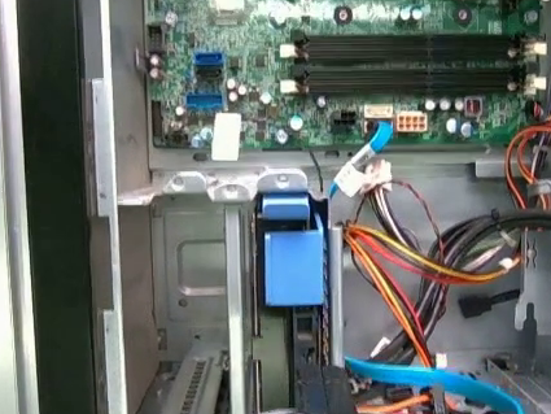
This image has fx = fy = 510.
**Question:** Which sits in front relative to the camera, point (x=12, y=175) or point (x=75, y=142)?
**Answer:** point (x=75, y=142)

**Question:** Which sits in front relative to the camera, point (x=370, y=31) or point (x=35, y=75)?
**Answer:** point (x=35, y=75)

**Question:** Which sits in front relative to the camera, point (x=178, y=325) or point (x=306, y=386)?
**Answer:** point (x=306, y=386)

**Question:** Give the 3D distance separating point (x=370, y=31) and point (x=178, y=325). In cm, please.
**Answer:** That's roughly 22.5 centimetres.

